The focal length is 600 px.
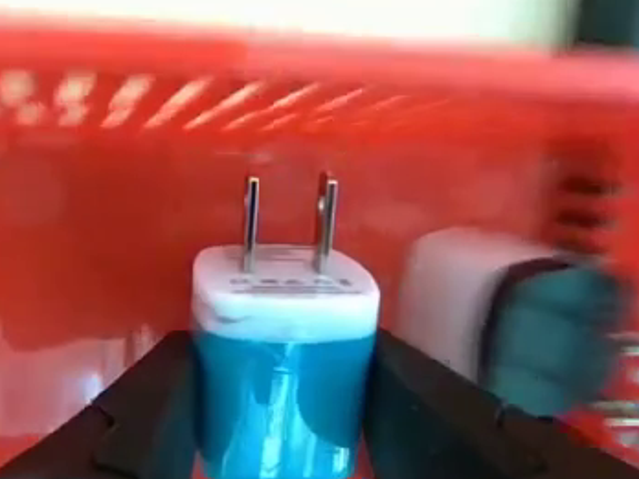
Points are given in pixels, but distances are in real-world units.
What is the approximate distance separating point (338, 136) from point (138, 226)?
0.04 m

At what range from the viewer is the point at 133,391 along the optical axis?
0.246 feet

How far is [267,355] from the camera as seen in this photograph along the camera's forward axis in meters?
0.09

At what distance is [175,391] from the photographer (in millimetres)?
77

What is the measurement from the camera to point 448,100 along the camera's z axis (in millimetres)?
78

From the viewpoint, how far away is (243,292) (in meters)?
0.09

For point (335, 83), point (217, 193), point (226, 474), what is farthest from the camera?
point (217, 193)

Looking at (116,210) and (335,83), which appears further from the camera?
(116,210)

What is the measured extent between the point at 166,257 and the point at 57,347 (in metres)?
0.03

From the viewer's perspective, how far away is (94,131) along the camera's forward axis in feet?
0.34

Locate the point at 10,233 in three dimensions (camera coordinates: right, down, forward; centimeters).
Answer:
(-5.7, -0.1, 10.2)

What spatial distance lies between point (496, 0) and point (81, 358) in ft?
0.37

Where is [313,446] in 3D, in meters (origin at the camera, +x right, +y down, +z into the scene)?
(-0.001, 0.033, 0.095)

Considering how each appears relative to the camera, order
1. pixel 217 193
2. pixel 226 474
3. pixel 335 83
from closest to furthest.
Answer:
pixel 335 83 → pixel 226 474 → pixel 217 193

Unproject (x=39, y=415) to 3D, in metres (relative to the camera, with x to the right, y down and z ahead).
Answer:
(-0.057, 0.036, 0.112)

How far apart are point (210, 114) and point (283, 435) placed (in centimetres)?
5.1

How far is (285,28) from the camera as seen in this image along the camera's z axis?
0.12 metres

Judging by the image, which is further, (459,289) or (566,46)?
(566,46)

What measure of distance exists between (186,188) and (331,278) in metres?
0.04

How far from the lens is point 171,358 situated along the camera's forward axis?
0.290ft

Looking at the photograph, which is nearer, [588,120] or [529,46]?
[588,120]

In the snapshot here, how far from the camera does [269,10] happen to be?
11.3 centimetres
